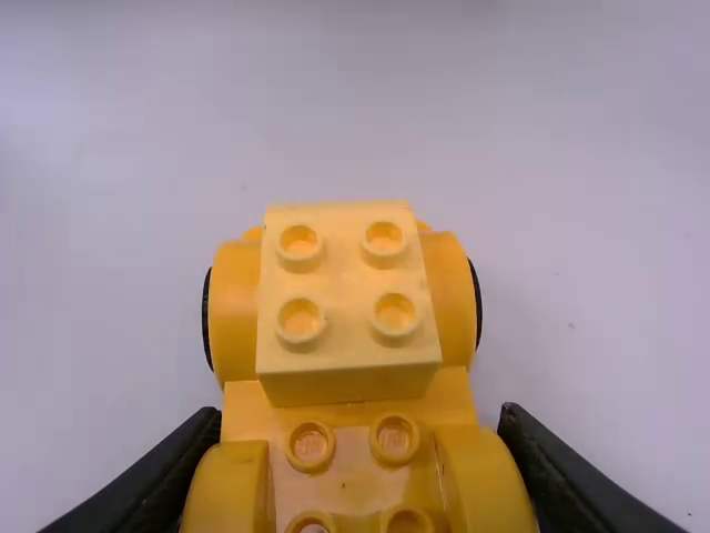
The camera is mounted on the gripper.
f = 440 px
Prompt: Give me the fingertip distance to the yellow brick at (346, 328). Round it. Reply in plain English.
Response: The separation between the fingertips and the yellow brick at (346, 328) measures 0.03 meters.

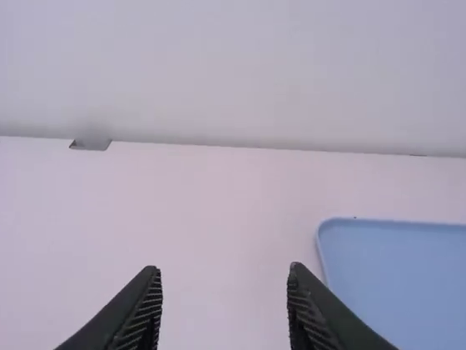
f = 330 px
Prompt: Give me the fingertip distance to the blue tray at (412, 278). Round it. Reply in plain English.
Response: The separation between the fingertips and the blue tray at (412, 278) measures 0.34 meters.

